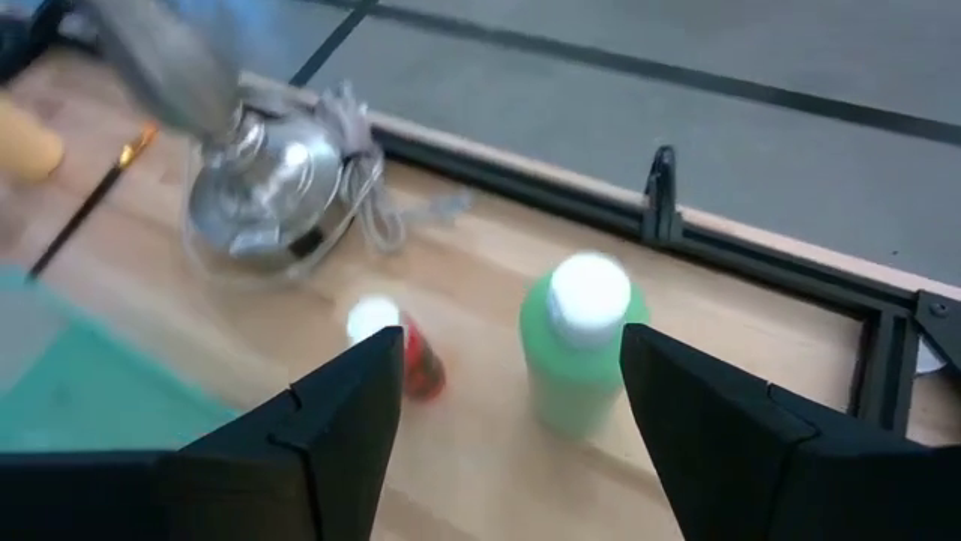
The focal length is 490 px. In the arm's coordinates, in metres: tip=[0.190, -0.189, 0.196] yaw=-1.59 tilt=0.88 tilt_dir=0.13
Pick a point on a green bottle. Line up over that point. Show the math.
Green bottle: pixel (586, 299)
Spot straight below the gripper: (556, 467)
Offset right in the image ~ 0.018 m
Offset up in the image ~ 0.032 m
Image right, in the arm's axes = (cos(yaw), sin(yaw)) = (cos(-1.59), sin(-1.59)) = (-0.019, -1.000)
Image up, in the arm's axes = (-sin(yaw), cos(yaw)) = (1.000, -0.019)
Move = offset right * image right + offset up * image up = 0.018 * (-0.019, -1.000) + 0.032 * (1.000, -0.019) = (0.032, -0.019) m
New position = tip + move = (0.190, -0.189) + (0.032, -0.019) = (0.222, -0.208) m
Length of the move = sqrt(0.032**2 + (-0.019)**2) = 0.037 m
Already lined up (within 0.02 m)? 0.037 >= 0.02, so no
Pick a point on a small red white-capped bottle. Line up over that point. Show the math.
Small red white-capped bottle: pixel (376, 314)
Spot straight below the gripper: (556, 467)
Offset right in the image ~ -0.080 m
Offset up in the image ~ 0.059 m
Image right, in the arm's axes = (cos(yaw), sin(yaw)) = (cos(-1.59), sin(-1.59)) = (-0.019, -1.000)
Image up, in the arm's axes = (-sin(yaw), cos(yaw)) = (1.000, -0.019)
Move = offset right * image right + offset up * image up = -0.080 * (-0.019, -1.000) + 0.059 * (1.000, -0.019) = (0.061, 0.079) m
New position = tip + move = (0.190, -0.189) + (0.061, 0.079) = (0.251, -0.110) m
Length of the move = sqrt(0.061**2 + 0.079**2) = 0.100 m
Already lined up (within 0.02 m)? 0.100 >= 0.02, so no
